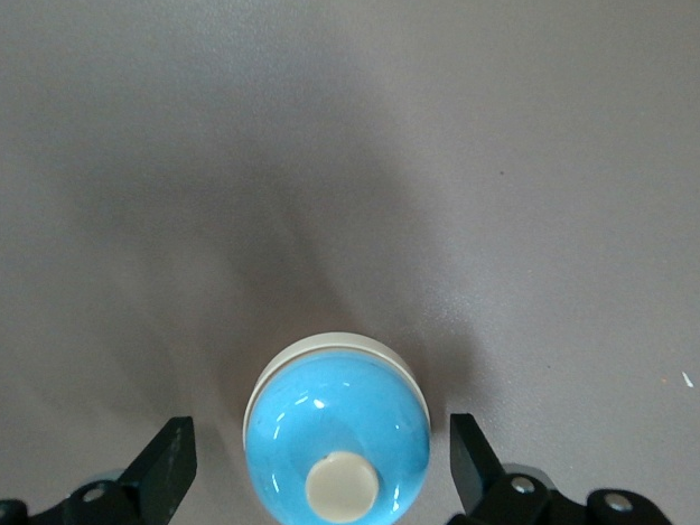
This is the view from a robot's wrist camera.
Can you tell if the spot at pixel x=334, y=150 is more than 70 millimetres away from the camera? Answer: yes
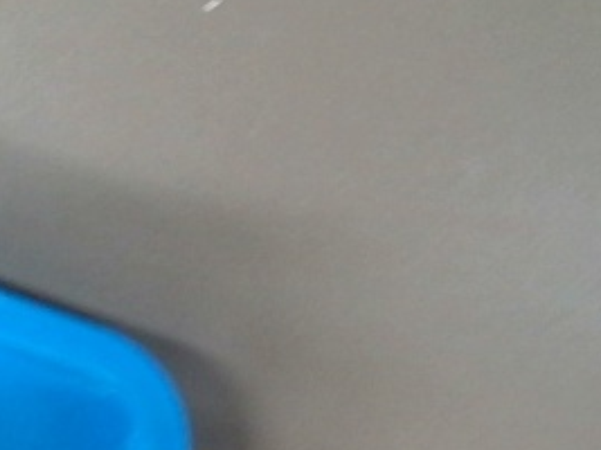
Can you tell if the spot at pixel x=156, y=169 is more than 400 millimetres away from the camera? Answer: no
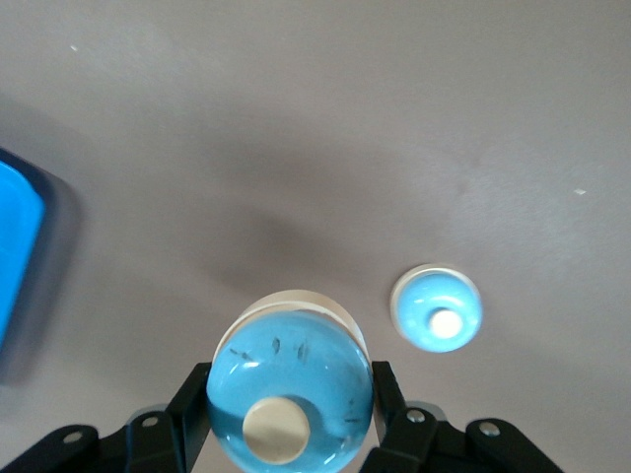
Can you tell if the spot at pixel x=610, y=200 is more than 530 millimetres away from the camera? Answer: no
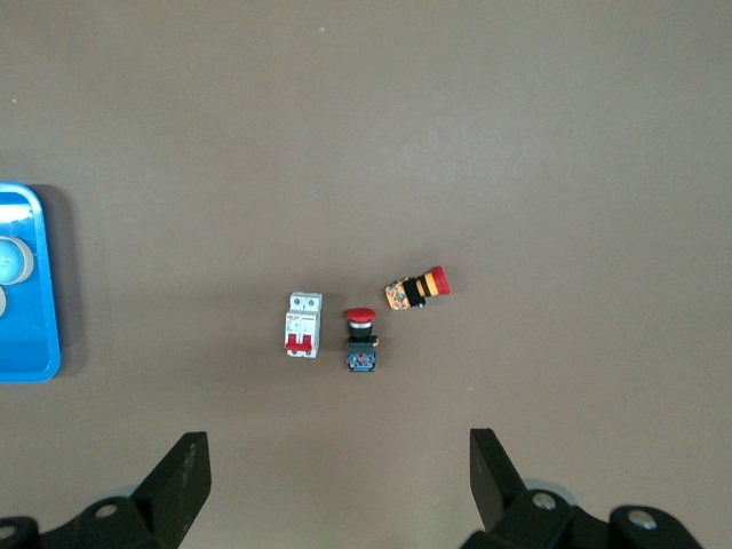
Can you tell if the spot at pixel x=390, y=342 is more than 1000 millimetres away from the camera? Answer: no
